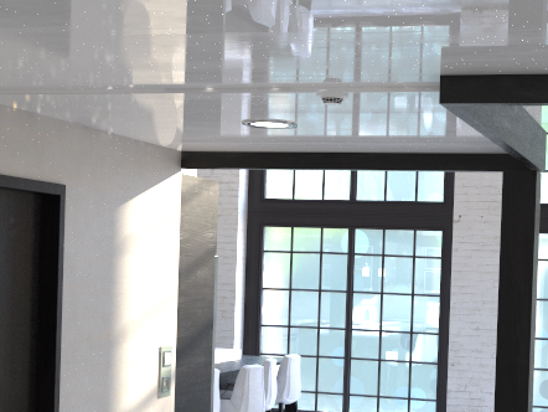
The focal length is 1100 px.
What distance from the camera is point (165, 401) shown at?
5.61 meters

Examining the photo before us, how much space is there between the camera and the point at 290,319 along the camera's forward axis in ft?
41.3

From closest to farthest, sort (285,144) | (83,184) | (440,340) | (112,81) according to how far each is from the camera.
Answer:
1. (112,81)
2. (83,184)
3. (285,144)
4. (440,340)

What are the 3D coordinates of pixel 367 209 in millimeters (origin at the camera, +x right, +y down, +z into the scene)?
(1043, 33, 12268)

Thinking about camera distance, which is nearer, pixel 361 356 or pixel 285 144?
pixel 285 144

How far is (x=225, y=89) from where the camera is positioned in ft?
12.1

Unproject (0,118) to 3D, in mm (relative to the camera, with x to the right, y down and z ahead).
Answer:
(-1020, -323, 4359)

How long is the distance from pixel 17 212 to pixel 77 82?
0.99 m

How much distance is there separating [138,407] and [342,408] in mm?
7179

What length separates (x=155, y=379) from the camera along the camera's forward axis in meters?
5.51

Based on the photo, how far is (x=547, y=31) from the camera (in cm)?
260

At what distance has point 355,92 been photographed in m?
3.54

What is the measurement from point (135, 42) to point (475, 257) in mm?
8888

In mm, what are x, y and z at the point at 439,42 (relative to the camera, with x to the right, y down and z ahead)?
(421, -414, 2804)

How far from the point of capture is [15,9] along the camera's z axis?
2732 mm

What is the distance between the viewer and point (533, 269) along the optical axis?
4956mm

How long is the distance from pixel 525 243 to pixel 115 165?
1900 millimetres

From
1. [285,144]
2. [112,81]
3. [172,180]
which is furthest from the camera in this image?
[172,180]

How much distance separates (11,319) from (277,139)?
4.60 feet

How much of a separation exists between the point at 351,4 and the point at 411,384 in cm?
993

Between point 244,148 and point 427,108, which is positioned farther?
point 244,148

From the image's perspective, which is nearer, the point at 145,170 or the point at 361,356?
the point at 145,170

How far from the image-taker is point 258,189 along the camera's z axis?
41.9 ft
